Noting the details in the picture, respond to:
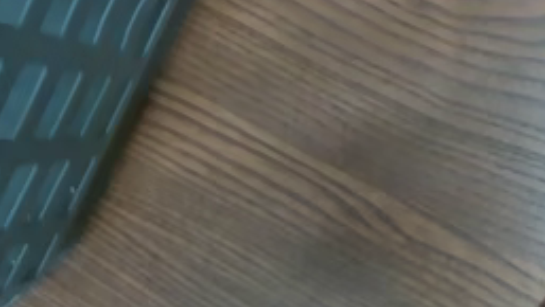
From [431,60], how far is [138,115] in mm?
144

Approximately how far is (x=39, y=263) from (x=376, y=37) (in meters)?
0.179

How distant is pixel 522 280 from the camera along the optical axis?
299 millimetres

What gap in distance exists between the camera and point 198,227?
1.137 ft

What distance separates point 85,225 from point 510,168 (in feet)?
0.683

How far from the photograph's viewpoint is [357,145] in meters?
0.323

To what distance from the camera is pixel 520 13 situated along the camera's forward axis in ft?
0.982

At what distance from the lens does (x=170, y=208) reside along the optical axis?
351 mm

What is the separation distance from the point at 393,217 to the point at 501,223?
0.050 m

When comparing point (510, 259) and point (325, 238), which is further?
point (325, 238)

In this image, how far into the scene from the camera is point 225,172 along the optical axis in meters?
0.342

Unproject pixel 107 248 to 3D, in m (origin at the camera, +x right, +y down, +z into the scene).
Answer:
(-0.078, 0.047, 0.361)

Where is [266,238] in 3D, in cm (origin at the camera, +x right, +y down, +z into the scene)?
(-0.1, 4.1, 33.6)

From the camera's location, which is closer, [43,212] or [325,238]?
[43,212]

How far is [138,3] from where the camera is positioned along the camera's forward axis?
28.8 centimetres

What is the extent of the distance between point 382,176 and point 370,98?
0.037 m

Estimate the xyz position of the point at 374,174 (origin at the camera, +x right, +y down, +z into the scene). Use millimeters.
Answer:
(48, 10, 320)

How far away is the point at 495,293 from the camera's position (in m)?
0.303

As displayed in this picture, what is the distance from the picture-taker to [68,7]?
241 mm

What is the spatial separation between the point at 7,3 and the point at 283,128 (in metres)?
0.148
